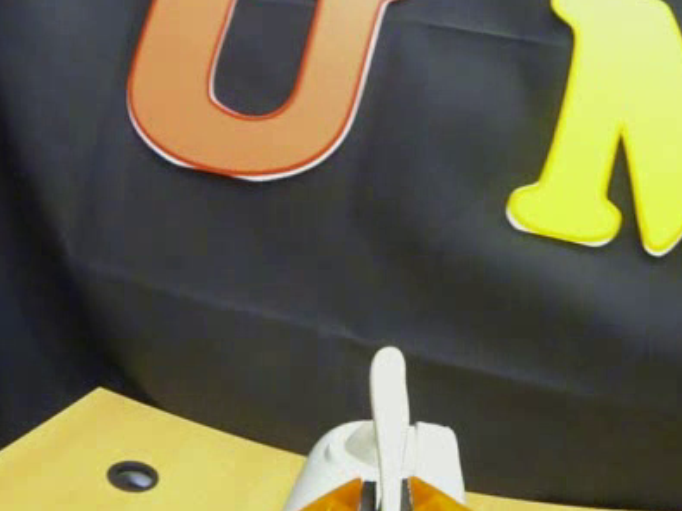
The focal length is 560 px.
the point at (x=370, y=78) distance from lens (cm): 53
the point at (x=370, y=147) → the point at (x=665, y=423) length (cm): 47
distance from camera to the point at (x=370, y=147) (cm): 54
